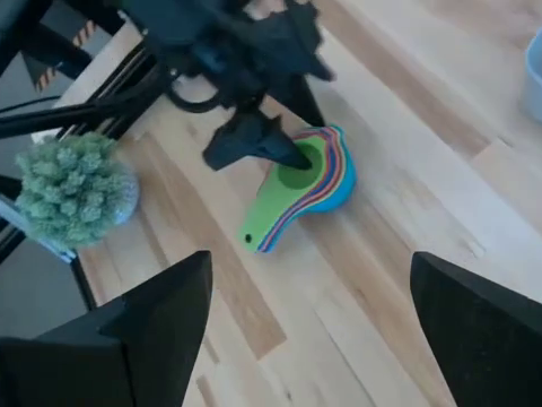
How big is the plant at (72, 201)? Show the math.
Actual size ≈ 13.9 cm
Edges: (72, 137), (72, 247)
Size in the image = 247 − 137 = 110 px
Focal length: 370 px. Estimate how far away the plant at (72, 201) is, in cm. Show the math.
Distance from the camera = focal length × actual size ÷ size in the image = 370 × 13.9 ÷ 110 = 46.8 cm
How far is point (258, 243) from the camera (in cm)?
38.5
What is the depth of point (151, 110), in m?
0.573
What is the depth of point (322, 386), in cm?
38.3
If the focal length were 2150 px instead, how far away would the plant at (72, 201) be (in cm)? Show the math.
Distance from the camera = focal length × actual size ÷ size in the image = 2150 × 13.9 ÷ 110 = 271.7 cm
